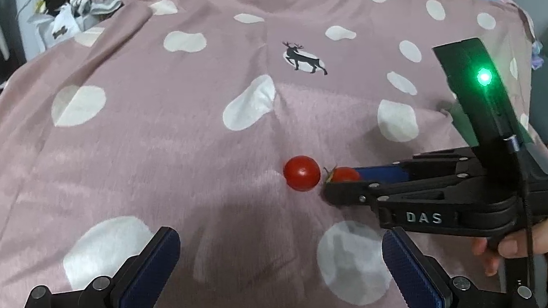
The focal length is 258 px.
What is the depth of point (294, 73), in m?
0.343
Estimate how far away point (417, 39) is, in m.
0.561
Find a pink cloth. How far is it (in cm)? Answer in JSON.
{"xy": [201, 142], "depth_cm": 22.3}
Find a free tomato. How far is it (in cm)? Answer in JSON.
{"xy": [302, 174], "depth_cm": 20.2}
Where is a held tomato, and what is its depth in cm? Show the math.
Position in the image: (345, 175)
Edges: (330, 175), (359, 175)
Size in pixels = 359 - 330 = 29 px
Physical size ≈ 2.5 cm
Depth = focal length * physical size / size in pixels = 258 * 2.5 / 29 = 22.2 cm
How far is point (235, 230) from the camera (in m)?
0.147
